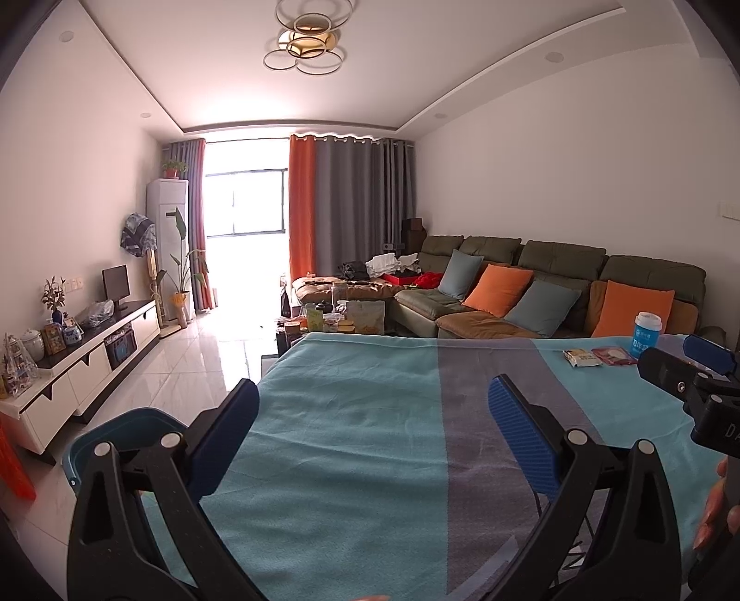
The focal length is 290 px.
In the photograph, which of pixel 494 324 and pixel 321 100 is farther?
pixel 321 100

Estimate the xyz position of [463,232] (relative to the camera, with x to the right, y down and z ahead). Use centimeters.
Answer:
(98.7, -73.6, 298.4)

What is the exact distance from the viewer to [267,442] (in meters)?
0.215

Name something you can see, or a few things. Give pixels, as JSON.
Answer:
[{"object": "bin", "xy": [111, 428]}]

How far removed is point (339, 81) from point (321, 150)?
1406mm

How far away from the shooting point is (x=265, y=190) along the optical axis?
3.495 meters

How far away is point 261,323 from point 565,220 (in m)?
3.020

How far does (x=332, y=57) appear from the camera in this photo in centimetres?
165.9

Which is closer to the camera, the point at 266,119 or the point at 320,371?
the point at 320,371

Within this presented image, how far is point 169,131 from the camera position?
7.752ft

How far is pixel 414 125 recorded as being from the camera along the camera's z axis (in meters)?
3.199

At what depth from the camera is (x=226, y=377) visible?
1790mm

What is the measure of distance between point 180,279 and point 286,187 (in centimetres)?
183.7

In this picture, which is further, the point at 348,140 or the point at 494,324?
the point at 348,140

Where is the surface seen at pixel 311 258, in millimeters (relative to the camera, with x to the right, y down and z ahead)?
(-828, -533, 3677)

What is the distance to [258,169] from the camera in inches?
133.41

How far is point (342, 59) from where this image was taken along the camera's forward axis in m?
1.722

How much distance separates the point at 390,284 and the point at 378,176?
1.849m
